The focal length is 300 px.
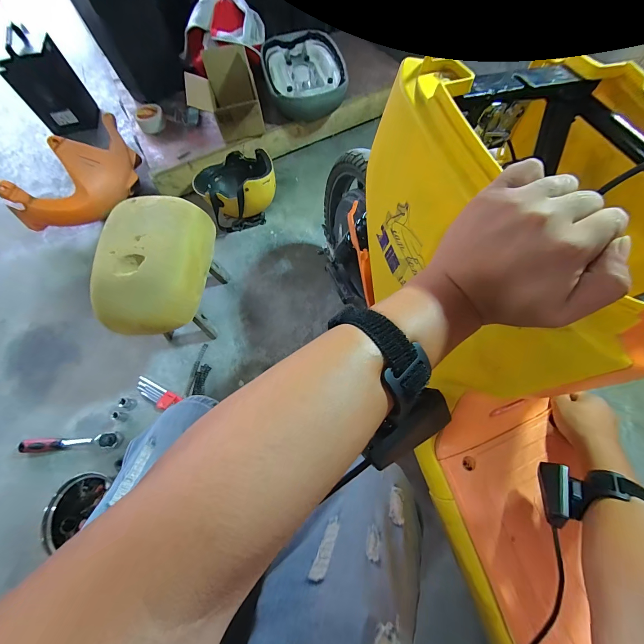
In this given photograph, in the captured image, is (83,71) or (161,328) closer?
(161,328)

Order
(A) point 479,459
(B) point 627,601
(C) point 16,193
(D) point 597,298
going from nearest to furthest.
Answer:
(D) point 597,298 → (B) point 627,601 → (A) point 479,459 → (C) point 16,193

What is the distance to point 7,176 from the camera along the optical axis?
117.0cm

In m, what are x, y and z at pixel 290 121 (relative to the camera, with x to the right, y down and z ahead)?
(-0.113, -0.715, 1.051)

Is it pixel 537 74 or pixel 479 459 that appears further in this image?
pixel 479 459

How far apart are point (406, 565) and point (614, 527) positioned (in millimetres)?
249

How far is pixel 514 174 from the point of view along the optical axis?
8.03 inches

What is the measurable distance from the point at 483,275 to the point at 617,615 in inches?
12.35

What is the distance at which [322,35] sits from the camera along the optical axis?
1076 mm

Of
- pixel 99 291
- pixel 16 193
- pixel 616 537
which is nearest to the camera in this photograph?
pixel 616 537

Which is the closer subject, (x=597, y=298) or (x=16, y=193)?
(x=597, y=298)

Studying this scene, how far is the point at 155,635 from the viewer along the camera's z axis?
96 mm

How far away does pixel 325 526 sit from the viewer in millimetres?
427

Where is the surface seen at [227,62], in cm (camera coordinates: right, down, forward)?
(-31.9, -87.5, 99.5)

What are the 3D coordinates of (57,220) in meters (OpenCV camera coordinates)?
(-0.874, -0.335, 0.976)

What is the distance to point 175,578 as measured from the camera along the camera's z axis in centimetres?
10.1

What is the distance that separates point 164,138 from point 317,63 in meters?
0.61

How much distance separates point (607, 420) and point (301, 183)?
1070mm

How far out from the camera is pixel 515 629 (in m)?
0.38

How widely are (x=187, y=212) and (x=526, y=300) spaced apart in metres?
0.69

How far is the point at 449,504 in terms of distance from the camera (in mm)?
448

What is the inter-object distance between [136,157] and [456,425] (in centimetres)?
130.6

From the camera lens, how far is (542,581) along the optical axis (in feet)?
1.27
